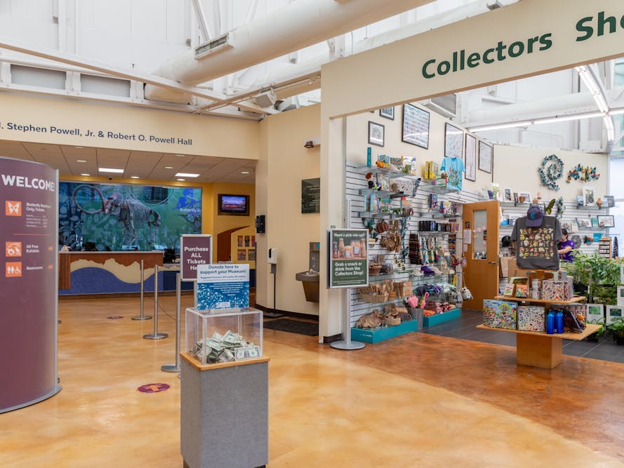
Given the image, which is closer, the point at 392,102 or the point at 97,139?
the point at 392,102

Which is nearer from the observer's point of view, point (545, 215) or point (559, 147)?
point (545, 215)

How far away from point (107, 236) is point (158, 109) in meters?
5.41

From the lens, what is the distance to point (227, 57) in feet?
20.8

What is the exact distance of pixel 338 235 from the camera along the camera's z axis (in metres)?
6.19

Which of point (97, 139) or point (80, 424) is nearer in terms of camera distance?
point (80, 424)

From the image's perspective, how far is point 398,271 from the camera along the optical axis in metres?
7.29

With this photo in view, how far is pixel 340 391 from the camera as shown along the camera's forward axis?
4511 mm

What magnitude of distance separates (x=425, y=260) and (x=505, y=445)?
4.89 metres

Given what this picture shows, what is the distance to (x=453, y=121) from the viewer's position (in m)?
9.78

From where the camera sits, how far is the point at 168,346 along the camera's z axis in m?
6.42

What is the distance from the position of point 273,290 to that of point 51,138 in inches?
179

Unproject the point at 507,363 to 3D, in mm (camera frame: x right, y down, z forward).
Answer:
(2278, 1501, 5555)

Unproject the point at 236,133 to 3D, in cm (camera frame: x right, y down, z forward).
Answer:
(-146, -194, 936)

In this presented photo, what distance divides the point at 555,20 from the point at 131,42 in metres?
6.71

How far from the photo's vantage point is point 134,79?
23.3 ft

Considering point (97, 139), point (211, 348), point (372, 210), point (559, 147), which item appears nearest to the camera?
point (211, 348)

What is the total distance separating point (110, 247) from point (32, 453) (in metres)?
10.4

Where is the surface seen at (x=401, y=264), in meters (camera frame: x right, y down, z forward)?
(1.42, 0.48, 7.66)

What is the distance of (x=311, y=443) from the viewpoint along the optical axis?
3.36 metres

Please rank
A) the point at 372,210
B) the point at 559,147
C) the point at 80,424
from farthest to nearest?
1. the point at 559,147
2. the point at 372,210
3. the point at 80,424

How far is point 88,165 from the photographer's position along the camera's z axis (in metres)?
10.8

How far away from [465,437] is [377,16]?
4.01m
